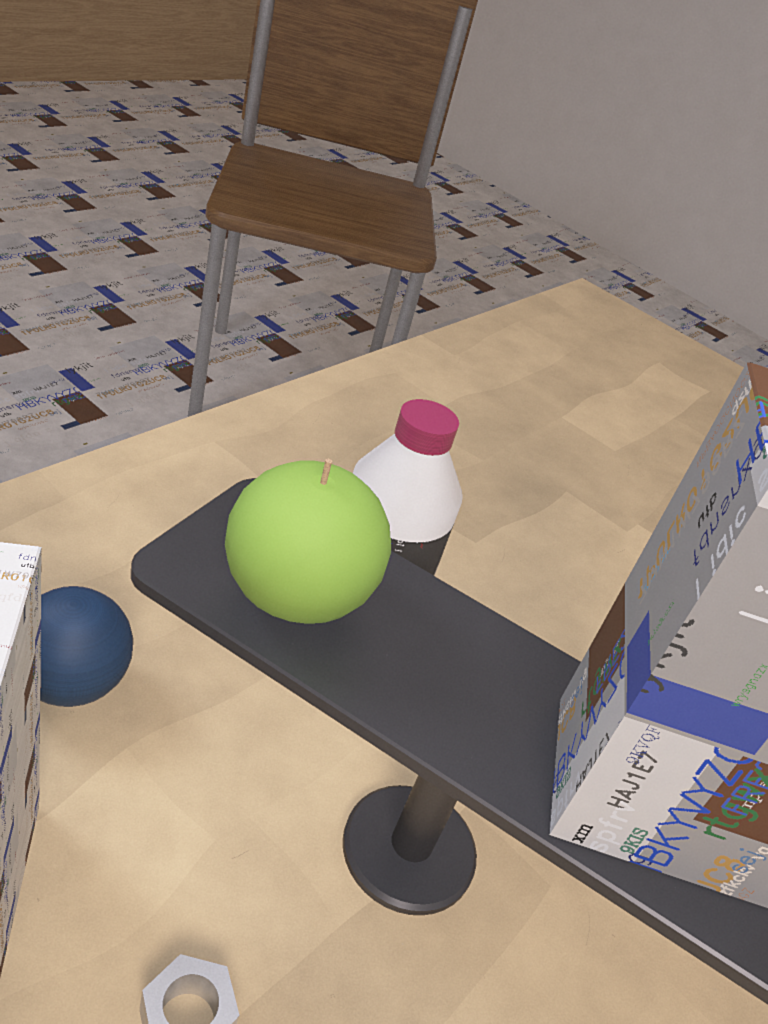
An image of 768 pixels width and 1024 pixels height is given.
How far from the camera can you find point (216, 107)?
3540 millimetres

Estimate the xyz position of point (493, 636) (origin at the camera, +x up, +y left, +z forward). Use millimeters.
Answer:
(-52, -45, 384)

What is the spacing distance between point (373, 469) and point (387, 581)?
0.089 meters

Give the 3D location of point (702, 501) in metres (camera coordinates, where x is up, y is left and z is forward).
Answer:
(0.003, -0.092, 0.268)

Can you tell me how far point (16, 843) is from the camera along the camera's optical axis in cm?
34.4

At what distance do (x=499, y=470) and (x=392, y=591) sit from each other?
320mm

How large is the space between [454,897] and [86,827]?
0.539 ft

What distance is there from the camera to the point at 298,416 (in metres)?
0.685

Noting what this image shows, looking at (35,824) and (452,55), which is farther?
(452,55)

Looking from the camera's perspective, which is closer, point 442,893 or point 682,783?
point 682,783

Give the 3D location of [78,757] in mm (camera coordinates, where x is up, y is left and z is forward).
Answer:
(-113, 141, 427)

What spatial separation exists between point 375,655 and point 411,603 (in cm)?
3.6

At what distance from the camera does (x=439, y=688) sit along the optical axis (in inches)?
13.96

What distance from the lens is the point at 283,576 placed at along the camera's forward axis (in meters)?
0.328

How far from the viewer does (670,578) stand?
0.900 ft

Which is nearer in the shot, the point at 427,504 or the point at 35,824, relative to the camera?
the point at 35,824

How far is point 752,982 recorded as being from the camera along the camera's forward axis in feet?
0.962

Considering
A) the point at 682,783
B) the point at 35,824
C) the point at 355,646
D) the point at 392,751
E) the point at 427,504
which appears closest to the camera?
the point at 682,783

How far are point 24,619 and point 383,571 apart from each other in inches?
5.03

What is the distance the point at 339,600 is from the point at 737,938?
17.3cm

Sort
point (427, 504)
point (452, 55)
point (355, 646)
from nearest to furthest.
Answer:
point (355, 646) → point (427, 504) → point (452, 55)

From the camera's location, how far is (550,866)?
442mm

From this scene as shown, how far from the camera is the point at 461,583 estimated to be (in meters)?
0.584
